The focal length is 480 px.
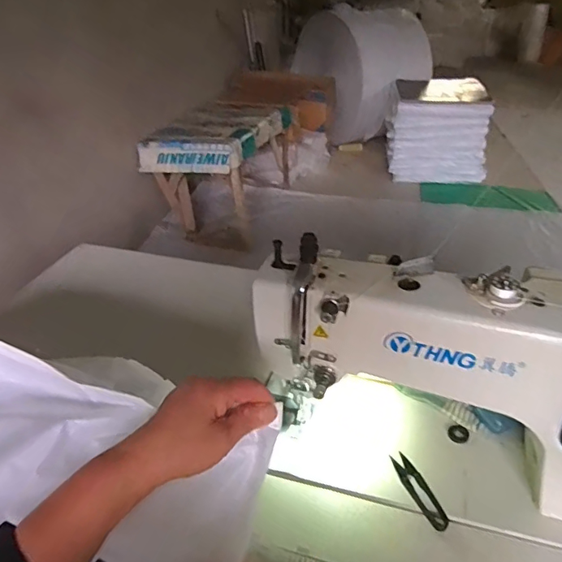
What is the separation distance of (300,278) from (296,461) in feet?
0.89

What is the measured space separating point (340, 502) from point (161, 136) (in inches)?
82.83

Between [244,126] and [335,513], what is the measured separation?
2.29 meters

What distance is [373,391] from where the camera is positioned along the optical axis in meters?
0.66

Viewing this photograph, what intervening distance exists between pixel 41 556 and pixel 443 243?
8.345 ft

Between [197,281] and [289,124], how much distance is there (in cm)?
206.9

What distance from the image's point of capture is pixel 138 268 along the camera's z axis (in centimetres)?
96.2

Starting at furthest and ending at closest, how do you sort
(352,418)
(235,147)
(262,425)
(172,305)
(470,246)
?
(470,246) → (235,147) → (172,305) → (352,418) → (262,425)

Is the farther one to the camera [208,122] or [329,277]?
[208,122]

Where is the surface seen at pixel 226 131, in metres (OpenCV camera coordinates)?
(-0.283, -0.775, 2.505)

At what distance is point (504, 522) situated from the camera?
0.51m

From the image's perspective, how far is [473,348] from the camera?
43.6 centimetres

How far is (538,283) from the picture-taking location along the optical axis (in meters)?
0.46

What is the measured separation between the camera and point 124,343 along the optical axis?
3.102 feet

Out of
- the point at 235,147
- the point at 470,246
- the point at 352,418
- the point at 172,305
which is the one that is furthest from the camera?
the point at 470,246

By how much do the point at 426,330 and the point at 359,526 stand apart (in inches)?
8.80

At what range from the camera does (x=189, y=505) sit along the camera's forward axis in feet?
1.46

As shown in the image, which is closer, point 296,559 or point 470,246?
point 296,559

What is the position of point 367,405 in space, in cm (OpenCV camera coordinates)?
(11.5, 16.6, 64.4)

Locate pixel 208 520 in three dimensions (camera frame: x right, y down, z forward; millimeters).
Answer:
(-65, 214, 434)

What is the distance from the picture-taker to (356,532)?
0.50 m

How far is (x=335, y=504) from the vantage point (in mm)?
521

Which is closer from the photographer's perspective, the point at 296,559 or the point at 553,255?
the point at 296,559
